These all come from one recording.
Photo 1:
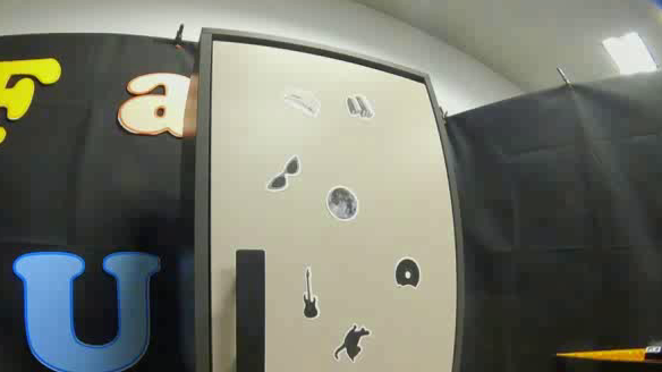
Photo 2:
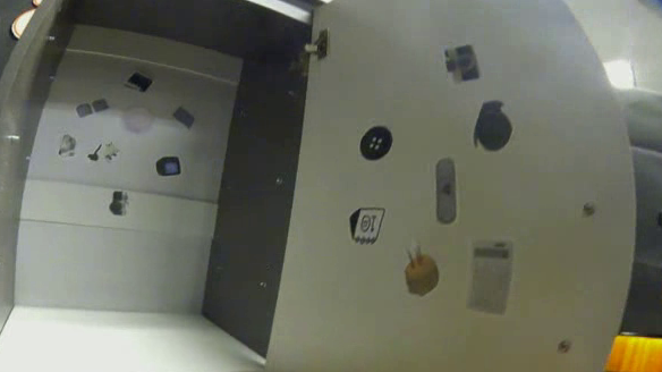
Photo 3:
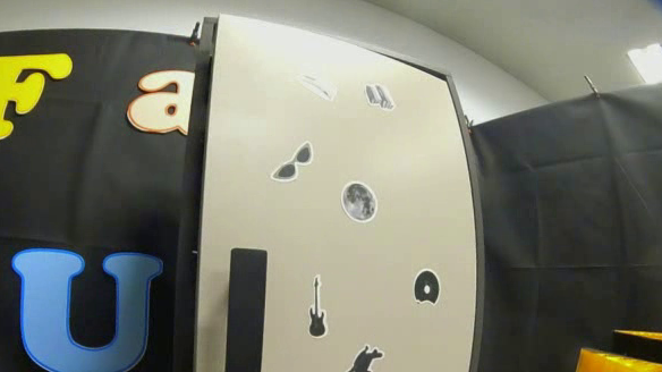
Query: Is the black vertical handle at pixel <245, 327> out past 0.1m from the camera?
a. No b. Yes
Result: b
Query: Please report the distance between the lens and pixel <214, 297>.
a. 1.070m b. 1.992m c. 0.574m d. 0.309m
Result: d
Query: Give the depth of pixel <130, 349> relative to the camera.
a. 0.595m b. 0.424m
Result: a
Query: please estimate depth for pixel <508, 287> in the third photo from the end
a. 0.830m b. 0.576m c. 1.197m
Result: c
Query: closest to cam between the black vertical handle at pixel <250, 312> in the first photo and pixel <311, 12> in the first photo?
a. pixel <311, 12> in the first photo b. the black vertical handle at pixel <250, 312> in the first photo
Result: b
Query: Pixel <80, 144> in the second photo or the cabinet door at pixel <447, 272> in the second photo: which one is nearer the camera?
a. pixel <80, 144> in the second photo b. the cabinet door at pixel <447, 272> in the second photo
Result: b
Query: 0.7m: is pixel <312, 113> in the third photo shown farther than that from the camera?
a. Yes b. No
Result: b
